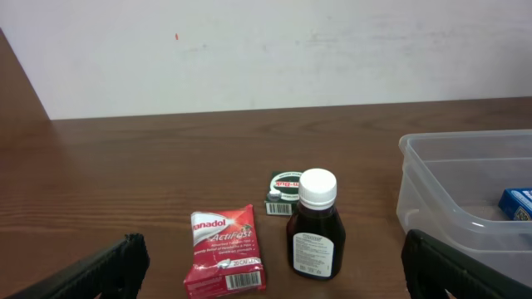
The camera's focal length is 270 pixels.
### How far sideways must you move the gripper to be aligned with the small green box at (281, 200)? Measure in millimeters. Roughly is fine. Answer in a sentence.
In the left-right direction, the small green box at (281, 200) is displaced from the claw by 16 mm right.

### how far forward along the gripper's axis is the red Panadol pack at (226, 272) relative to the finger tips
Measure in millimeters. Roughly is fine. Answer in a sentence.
For the fingertips to be even with the red Panadol pack at (226, 272), the arm must advance 94 mm.

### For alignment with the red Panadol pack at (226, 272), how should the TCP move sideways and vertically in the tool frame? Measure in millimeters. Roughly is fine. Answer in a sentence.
Centering the claw on the red Panadol pack at (226, 272) means moving it 36 mm left and 129 mm down.

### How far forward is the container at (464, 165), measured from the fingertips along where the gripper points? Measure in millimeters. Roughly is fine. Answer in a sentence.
Only counting the approach direction, the container at (464, 165) is forward of the fingertip plane by 191 mm.

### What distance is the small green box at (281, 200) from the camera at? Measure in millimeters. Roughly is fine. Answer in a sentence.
The z-distance from the camera to the small green box at (281, 200) is 324 mm.

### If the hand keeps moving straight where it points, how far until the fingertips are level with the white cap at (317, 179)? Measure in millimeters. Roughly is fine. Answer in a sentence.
The fingertips would draw level with the white cap at (317, 179) after a forward move of 112 mm.

